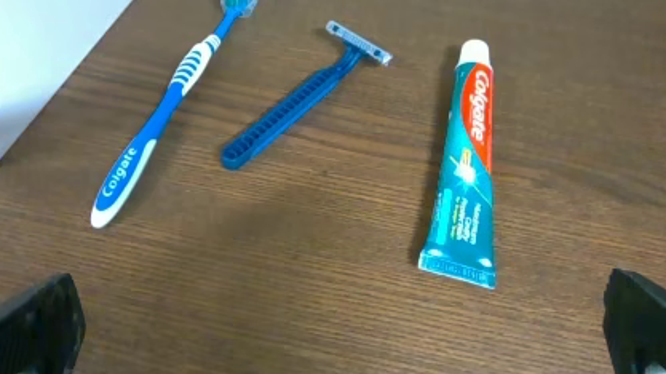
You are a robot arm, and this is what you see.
gripper pushed 7.9 inches where it points... still short of the toothpaste tube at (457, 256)? True or false?
Answer:
False.
Identify whether the toothpaste tube is left or right of the gripper in the image. Use a full sentence.
Answer:
Horizontally, the toothpaste tube is offset from the gripper to the right.
Do you know how far the fingertips are from the blue razor at (323, 82)? Use a full sentence.
Answer:
The distance separating the blue razor at (323, 82) from the fingertips is 8 inches.
